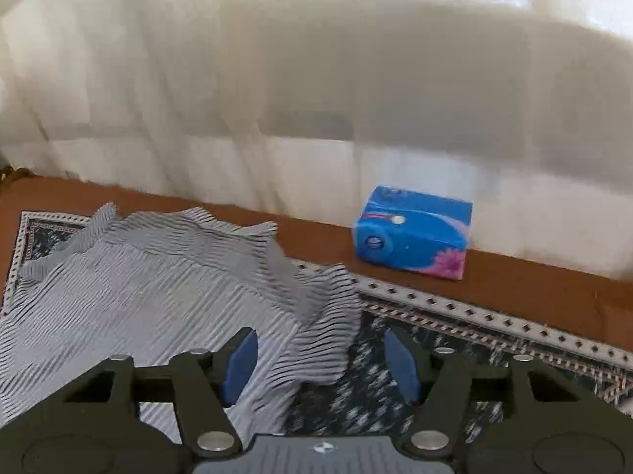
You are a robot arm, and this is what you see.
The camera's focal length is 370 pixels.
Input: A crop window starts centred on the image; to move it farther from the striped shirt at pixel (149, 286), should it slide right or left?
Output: right
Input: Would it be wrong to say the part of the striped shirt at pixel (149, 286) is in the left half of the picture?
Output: no
